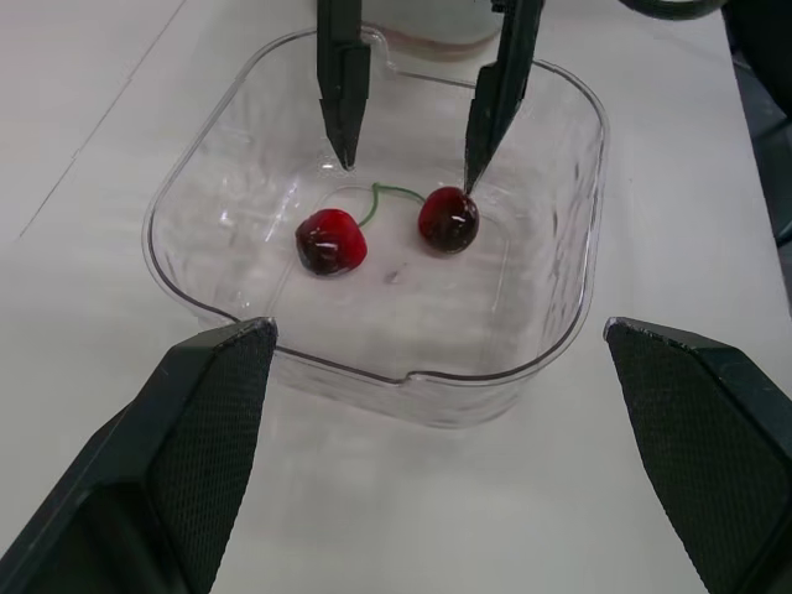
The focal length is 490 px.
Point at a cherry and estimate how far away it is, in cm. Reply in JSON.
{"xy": [331, 241], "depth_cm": 23.6}
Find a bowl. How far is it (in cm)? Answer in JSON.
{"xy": [422, 337], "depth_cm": 23.5}
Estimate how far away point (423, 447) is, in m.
0.208
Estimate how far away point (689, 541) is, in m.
0.074
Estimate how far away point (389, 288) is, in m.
0.247
